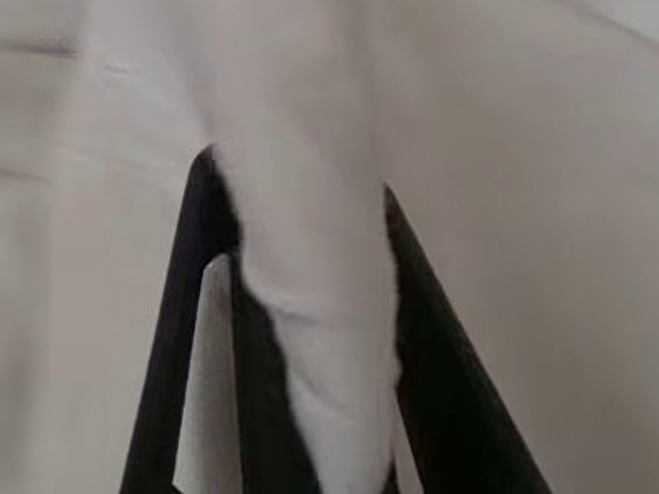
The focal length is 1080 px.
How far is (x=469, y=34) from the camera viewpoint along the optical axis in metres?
0.203

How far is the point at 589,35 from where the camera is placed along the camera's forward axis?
0.208 metres

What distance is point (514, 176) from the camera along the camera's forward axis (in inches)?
7.84

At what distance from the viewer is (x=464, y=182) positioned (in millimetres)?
197
